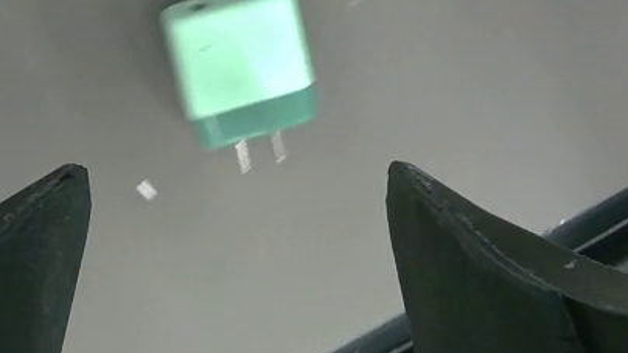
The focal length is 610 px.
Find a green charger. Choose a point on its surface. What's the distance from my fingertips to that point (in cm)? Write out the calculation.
Where the fingertips would meet: pixel (235, 179), depth ≈ 14.9 cm
Green charger: pixel (240, 53), depth ≈ 18.5 cm
Forward = object depth − fingertip depth = 18.5 − 14.9 = 3.6 cm
Right of the fingertips ≈ 0.2 cm
Down from the fingertips ≈ -3.3 cm
Total distance = √(forward² + right² + down²) = √(3.6² + 0.2² + (-3.3)²) = 4.9 cm
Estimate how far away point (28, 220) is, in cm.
10.8
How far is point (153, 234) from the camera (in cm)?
23.3
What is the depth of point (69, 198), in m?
0.13
